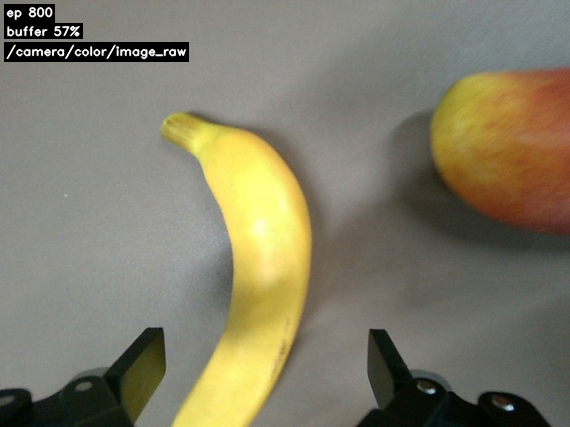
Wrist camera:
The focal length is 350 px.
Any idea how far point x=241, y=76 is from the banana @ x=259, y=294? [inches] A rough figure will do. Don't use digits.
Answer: four inches
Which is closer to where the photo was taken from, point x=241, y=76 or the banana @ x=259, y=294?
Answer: the banana @ x=259, y=294
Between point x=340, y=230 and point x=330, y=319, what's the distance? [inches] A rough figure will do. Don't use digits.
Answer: two inches
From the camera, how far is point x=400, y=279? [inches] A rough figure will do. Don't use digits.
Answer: seven inches
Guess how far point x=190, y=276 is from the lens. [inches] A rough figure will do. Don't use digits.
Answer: eight inches
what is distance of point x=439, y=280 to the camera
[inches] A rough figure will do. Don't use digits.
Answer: seven inches
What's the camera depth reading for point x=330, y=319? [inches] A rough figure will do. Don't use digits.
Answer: seven inches
